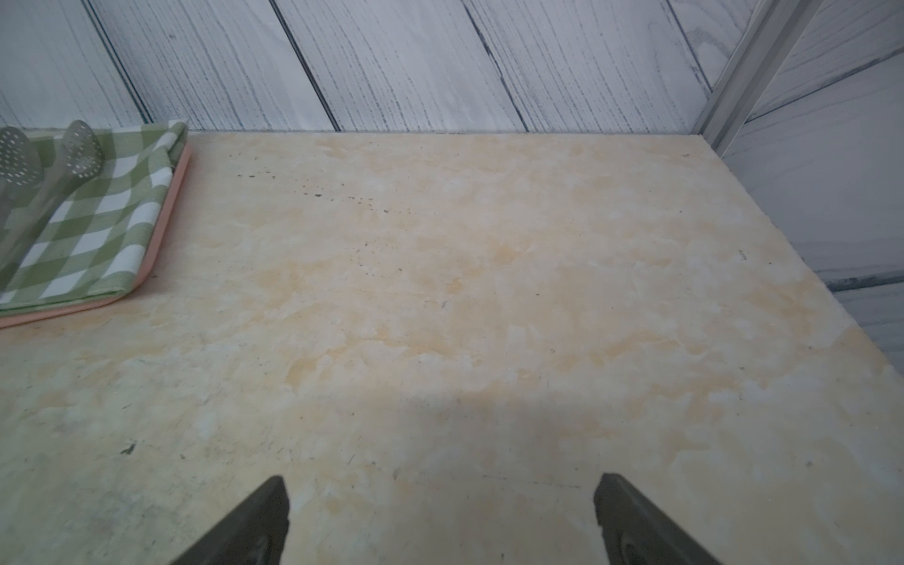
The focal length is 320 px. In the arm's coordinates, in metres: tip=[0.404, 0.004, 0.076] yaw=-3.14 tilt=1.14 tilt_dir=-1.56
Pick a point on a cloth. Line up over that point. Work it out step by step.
Cloth: pixel (97, 235)
Where the gripper would land: (450, 512)
Offset right in the image ≈ -0.266 m
Offset up in the image ≈ 0.162 m
Image right, in the arm's axes = (cos(yaw), sin(yaw)) = (cos(-3.14), sin(-3.14)) = (-1.000, -0.002)
Image up, in the arm's axes = (-sin(yaw), cos(yaw)) = (0.002, -1.000)
Move = offset right × image right + offset up × image up = -0.266 × (-1.000, -0.002) + 0.162 × (0.002, -1.000) = (0.266, -0.161) m
Target = tip + move = (0.404, 0.004) + (0.266, -0.161) = (0.670, -0.157) m
Length of the move = √(0.266² + (-0.161)²) = 0.311 m
Lined up already (within 0.02 m)? 0.311 ≥ 0.02, so no
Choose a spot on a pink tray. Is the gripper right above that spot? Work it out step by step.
Pink tray: pixel (165, 220)
Where the gripper would land: (450, 512)
Offset right in the image ≈ -0.223 m
Offset up in the image ≈ 0.178 m
Image right, in the arm's axes = (cos(yaw), sin(yaw)) = (cos(-3.14), sin(-3.14)) = (-1.000, -0.002)
Image up, in the arm's axes = (-sin(yaw), cos(yaw)) = (0.002, -1.000)
Move = offset right × image right + offset up × image up = -0.223 × (-1.000, -0.002) + 0.178 × (0.002, -1.000) = (0.223, -0.178) m
Target = tip + move = (0.404, 0.004) + (0.223, -0.178) = (0.627, -0.174) m
Length of the move = √(0.223² + (-0.178)²) = 0.285 m
Lined up (within 0.02 m)? 0.285 ≥ 0.02, so no
